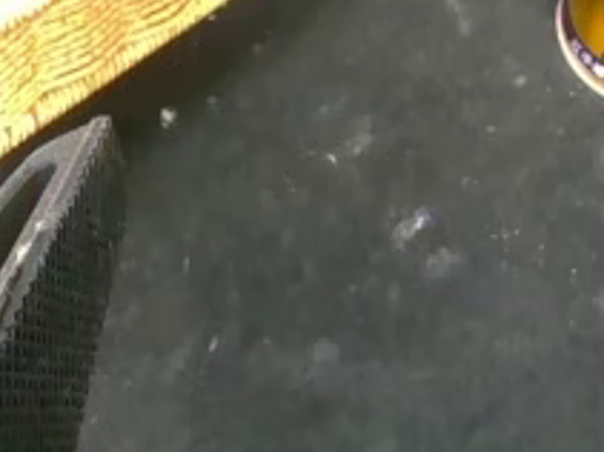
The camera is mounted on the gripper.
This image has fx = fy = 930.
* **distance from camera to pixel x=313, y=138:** 31.8 centimetres
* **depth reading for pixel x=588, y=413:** 29.0 centimetres
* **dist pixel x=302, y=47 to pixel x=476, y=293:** 10.7 centimetres
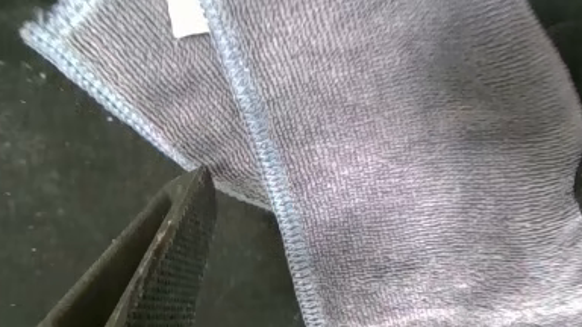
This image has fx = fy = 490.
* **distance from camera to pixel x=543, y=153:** 11.4 centimetres
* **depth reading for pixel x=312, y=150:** 12.5 centimetres
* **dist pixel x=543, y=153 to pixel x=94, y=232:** 13.4 centimetres
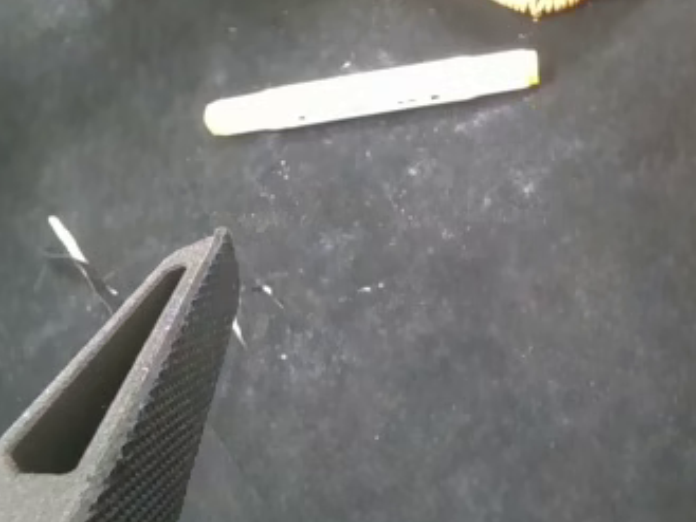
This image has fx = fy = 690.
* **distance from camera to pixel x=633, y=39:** 29.1 centimetres
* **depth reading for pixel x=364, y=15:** 35.3 centimetres
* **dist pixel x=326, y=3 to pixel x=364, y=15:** 2.6 centimetres
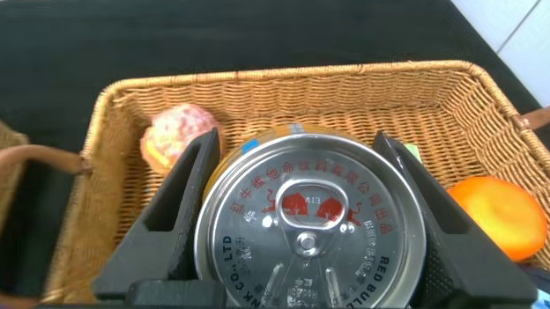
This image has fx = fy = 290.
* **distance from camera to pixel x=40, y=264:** 25.7 centimetres
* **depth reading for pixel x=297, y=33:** 45.4 centimetres
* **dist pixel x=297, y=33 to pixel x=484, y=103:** 27.6 centimetres
